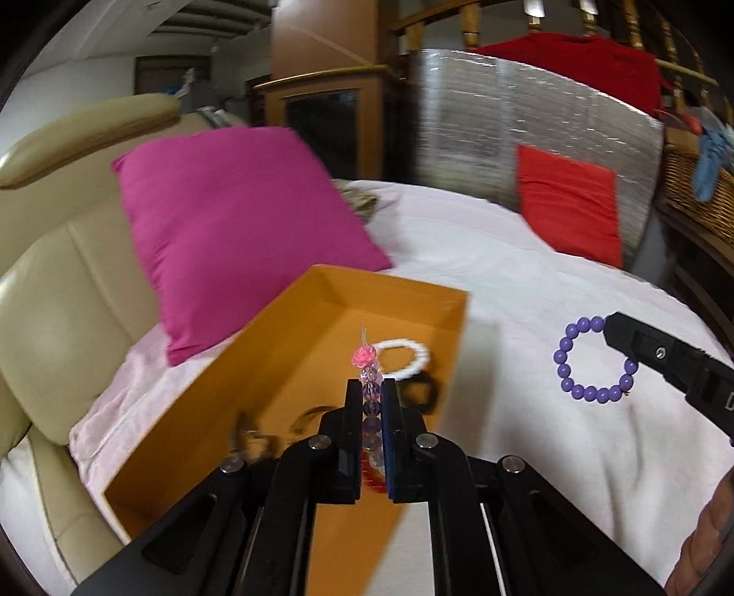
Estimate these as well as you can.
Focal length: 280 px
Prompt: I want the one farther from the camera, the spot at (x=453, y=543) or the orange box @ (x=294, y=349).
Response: It's the orange box @ (x=294, y=349).

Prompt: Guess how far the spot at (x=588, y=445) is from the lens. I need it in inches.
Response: The spot at (x=588, y=445) sits about 7.7in away.

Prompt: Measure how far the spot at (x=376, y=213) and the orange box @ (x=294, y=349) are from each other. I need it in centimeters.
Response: Straight line: 37.9cm.

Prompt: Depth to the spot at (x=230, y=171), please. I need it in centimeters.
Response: The spot at (x=230, y=171) sits about 32.3cm away.

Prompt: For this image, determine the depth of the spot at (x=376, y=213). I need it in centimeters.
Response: Depth: 57.8cm.

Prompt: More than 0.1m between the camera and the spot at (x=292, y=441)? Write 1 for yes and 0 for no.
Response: 1

